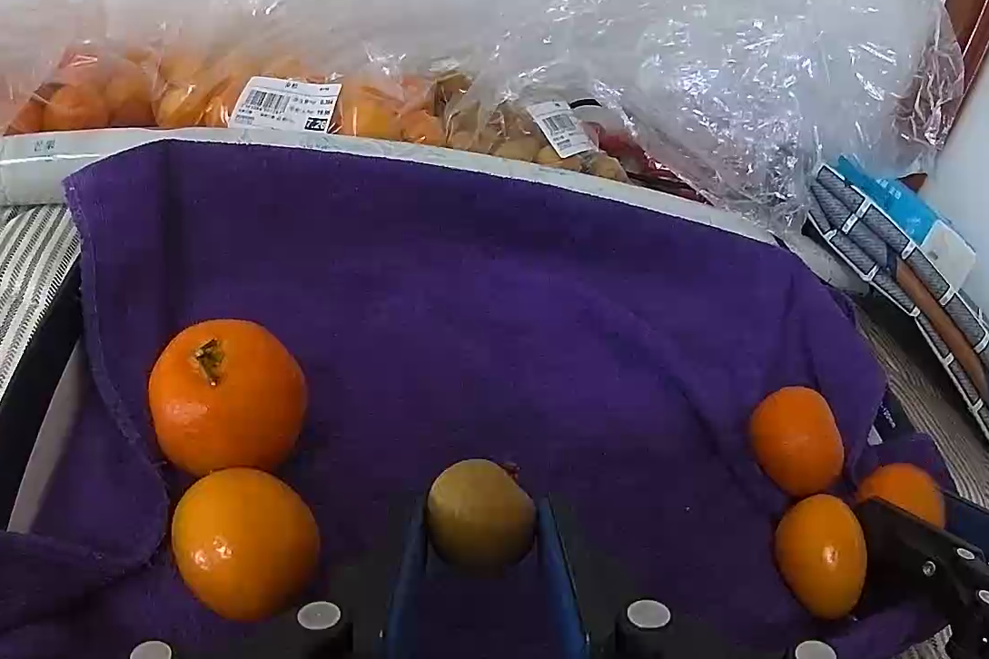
Q1. is the yellow-green fruit located at x=481, y=516 thinner than 4.9 centimetres across
Yes or no?
A1. yes

Q2. please estimate depth for the purple towel located at x=598, y=345
A2. 21.5 centimetres

Q3. Give me the range from the camera to the yellow-green fruit located at x=481, y=516.
A3. 11.1 centimetres

